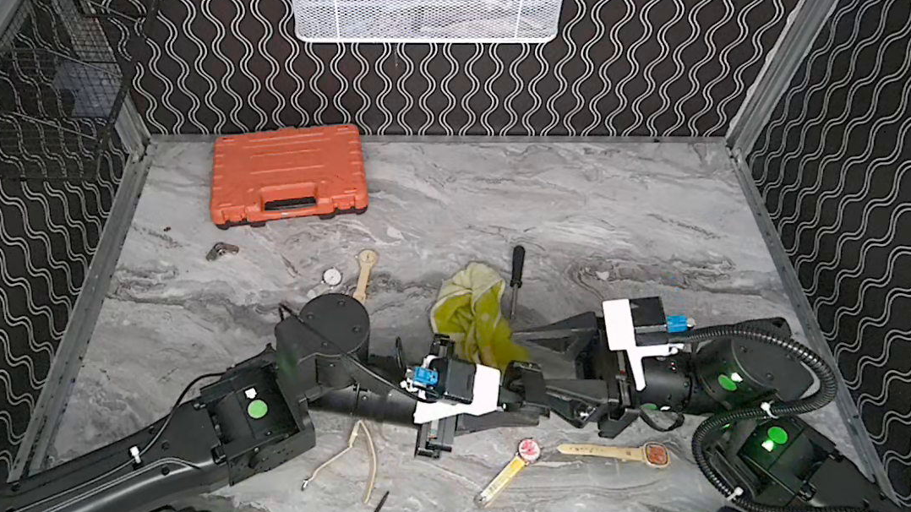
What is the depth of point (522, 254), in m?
1.055
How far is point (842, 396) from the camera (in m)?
0.963
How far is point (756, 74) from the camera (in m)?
1.153
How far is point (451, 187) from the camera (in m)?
1.162
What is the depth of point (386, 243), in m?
1.083
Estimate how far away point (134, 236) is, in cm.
109.3
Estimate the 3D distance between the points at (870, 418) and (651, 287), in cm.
34.8
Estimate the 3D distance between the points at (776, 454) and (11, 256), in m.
0.937
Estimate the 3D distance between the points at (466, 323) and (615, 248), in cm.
30.8
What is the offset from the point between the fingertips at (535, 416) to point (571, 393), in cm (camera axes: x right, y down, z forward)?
2.8, -2.5, -1.4
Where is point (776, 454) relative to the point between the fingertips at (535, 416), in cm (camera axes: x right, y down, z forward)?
20.0, 2.6, -1.9
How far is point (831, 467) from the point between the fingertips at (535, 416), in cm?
24.3
